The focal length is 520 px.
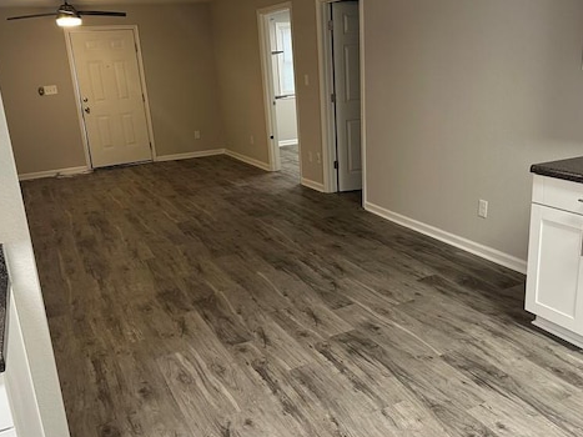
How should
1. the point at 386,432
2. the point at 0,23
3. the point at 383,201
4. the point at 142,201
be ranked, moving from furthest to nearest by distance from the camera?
the point at 0,23 > the point at 142,201 > the point at 383,201 > the point at 386,432

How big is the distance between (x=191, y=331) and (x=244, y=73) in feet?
17.0

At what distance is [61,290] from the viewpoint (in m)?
3.65

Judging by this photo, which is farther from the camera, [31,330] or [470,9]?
[470,9]

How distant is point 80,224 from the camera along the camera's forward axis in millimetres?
5173

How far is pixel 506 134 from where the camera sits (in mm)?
3349

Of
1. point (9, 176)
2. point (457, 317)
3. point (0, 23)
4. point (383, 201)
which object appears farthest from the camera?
point (0, 23)

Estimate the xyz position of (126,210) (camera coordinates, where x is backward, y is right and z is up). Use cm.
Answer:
(-558, -175, 9)

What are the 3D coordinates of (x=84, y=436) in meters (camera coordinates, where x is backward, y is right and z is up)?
(-2.19, -0.85, -0.90)

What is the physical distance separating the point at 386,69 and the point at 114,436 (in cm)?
344

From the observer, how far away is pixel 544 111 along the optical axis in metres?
3.05

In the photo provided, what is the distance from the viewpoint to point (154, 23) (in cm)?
791

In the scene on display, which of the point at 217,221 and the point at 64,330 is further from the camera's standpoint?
the point at 217,221

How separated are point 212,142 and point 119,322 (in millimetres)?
5858

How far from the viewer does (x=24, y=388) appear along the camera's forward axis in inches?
60.4

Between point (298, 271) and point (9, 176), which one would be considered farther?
point (298, 271)

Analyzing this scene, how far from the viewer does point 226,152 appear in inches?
341

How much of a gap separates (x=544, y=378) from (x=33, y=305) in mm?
2116

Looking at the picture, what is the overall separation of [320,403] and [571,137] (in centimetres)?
206

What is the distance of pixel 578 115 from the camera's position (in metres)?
2.85

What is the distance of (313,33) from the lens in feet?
17.5

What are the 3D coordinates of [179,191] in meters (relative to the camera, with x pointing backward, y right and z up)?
(-6.25, -1.34, 0.32)

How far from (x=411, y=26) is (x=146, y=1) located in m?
4.79
